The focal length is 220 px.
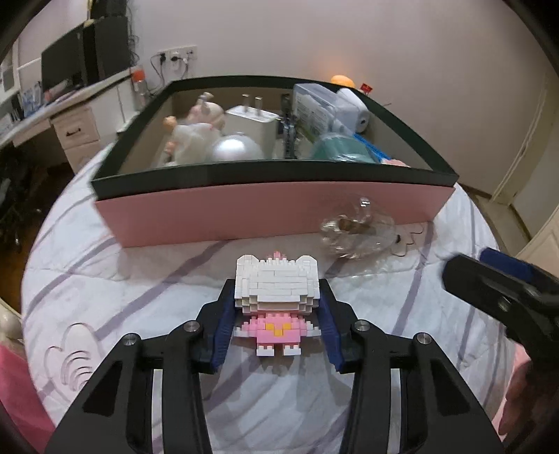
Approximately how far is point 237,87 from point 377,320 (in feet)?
1.02

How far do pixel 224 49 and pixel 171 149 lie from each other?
115.5 centimetres

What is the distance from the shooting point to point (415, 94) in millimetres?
1033

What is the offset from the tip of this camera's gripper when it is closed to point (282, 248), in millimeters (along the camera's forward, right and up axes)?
(10, 5, 23)

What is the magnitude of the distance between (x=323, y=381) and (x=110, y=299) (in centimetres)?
13.1

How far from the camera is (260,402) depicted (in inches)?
3.13

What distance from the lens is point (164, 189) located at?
3.96 inches

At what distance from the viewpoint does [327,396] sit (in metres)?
0.08

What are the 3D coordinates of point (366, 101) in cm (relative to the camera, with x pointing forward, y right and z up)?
(24.8, 13.1, 18.4)

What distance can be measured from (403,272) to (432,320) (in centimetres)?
4.4

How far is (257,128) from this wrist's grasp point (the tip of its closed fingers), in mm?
114

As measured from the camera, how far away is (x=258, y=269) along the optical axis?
0.348ft

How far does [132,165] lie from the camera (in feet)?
0.46

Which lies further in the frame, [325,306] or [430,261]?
[430,261]

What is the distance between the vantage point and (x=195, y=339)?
0.07m

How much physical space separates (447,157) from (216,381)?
2.22m

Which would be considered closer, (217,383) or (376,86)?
(217,383)

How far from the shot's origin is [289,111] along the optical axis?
204mm

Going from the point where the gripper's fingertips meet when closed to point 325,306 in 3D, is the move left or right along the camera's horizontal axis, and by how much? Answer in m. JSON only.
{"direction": "right", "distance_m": 0.024}

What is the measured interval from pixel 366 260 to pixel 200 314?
4.47 inches

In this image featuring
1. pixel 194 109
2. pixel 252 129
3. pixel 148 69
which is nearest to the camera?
pixel 252 129

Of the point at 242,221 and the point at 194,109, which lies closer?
the point at 242,221

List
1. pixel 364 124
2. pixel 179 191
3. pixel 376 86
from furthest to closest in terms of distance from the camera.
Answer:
pixel 376 86
pixel 364 124
pixel 179 191

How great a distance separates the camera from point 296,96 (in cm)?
21.8

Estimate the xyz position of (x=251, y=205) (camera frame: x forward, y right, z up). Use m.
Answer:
(0.119, -0.013, 0.014)

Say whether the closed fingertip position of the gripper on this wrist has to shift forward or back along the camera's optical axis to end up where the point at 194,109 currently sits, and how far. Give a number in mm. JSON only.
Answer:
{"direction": "forward", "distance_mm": 53}

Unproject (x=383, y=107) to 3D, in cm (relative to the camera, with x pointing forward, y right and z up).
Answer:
(21.8, 14.0, 15.7)
